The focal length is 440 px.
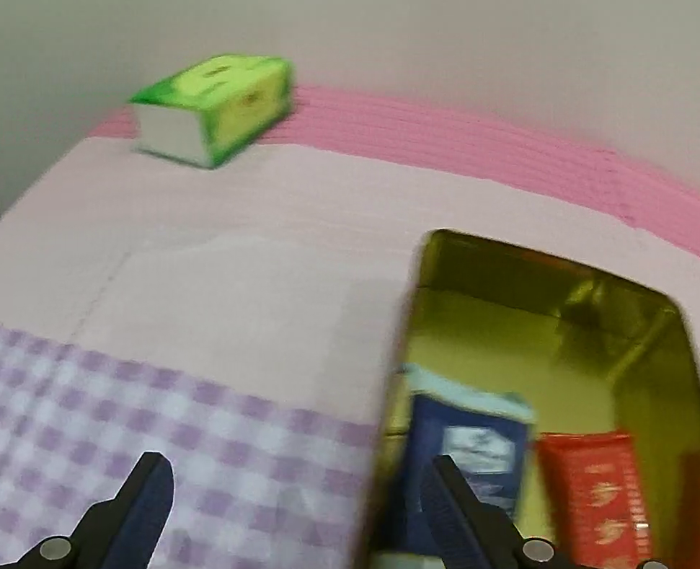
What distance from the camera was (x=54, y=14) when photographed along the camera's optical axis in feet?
1.44

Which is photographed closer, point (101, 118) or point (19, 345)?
point (19, 345)

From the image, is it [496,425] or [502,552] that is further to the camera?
[496,425]

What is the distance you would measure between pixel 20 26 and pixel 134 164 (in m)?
0.41

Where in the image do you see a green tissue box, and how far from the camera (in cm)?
(214, 107), 33.5 cm

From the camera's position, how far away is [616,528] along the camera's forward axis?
16.7cm

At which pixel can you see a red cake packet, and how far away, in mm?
(599,503), 176 mm

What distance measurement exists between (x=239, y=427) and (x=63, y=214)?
0.851 feet

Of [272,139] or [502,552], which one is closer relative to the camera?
[502,552]

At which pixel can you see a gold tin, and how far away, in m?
(567, 286), 0.250 m

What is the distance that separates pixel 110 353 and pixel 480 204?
0.29 meters

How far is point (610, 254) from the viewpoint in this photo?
0.33 meters

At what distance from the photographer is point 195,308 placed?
0.26m

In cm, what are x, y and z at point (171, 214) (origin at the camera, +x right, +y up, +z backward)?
(-13.6, 5.7, -32.0)

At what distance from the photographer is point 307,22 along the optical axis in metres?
0.44

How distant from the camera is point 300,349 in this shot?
9.59 inches

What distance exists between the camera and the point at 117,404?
0.685 feet

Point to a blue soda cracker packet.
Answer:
(466, 468)

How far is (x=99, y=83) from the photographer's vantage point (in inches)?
20.66

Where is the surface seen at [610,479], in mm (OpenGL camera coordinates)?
(139, -94, -185)

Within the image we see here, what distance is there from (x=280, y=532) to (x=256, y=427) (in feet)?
0.18
